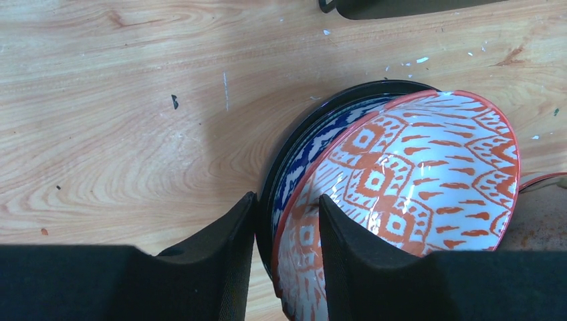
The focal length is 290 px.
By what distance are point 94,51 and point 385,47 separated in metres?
0.170

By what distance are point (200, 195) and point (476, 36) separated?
0.708 ft

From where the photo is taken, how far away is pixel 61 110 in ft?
0.510

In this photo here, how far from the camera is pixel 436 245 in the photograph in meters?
0.160

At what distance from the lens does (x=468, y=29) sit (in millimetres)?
195

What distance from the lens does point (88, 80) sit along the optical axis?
155 millimetres

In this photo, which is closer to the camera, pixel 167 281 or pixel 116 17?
pixel 167 281

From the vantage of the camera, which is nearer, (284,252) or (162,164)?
(284,252)

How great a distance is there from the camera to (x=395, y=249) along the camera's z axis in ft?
0.267

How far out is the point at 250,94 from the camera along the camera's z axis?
175 millimetres

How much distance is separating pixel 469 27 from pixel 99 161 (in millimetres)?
252

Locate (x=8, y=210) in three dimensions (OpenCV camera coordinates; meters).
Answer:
(-0.159, 0.027, 0.162)

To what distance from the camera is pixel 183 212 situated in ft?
0.602

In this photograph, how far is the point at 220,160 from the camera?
0.181m

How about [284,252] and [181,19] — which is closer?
[284,252]

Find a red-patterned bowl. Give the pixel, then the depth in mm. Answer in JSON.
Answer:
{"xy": [428, 167], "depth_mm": 157}

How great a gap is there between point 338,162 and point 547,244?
0.100 metres

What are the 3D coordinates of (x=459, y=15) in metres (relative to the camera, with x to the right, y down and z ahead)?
(0.114, -0.100, 0.191)

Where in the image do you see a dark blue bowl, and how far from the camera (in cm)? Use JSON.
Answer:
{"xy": [314, 144], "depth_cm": 12.1}
